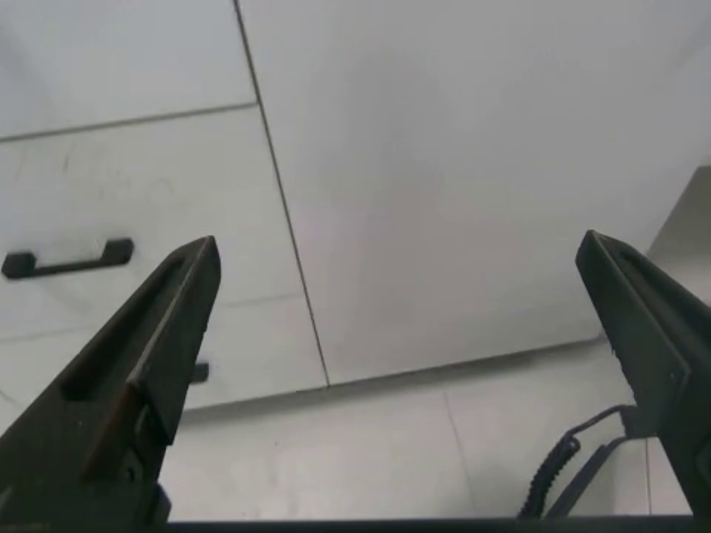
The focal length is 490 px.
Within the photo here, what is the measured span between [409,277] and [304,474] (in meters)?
0.366

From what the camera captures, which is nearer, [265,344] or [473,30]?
[473,30]

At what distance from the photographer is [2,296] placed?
17.33 inches

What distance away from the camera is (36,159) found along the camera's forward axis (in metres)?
0.341

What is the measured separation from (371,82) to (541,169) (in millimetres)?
182

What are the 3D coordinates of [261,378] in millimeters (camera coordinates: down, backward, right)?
(143, -622, -120)

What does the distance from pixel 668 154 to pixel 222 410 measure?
0.676 m

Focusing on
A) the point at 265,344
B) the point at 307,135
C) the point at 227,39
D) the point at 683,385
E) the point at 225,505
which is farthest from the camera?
the point at 225,505

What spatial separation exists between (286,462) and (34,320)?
15.45 inches

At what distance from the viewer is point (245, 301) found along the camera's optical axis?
49.4cm

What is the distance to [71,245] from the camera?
0.403 meters

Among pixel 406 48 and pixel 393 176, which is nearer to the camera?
pixel 406 48

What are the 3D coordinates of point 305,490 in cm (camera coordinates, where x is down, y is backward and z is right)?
(31.7, -68.1, -7.0)

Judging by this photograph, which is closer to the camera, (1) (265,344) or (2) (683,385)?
(2) (683,385)

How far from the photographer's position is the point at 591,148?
1.366ft

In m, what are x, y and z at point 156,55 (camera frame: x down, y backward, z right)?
(-0.129, -0.299, -0.121)

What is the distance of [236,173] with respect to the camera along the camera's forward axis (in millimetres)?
374

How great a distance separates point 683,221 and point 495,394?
0.427m

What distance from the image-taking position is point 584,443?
703mm

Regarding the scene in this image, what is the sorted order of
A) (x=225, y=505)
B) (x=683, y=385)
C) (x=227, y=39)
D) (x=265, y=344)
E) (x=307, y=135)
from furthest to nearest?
(x=225, y=505), (x=265, y=344), (x=307, y=135), (x=227, y=39), (x=683, y=385)

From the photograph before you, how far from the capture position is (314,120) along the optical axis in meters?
0.349

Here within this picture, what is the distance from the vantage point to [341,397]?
0.764 m

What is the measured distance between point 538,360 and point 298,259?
50.4 centimetres
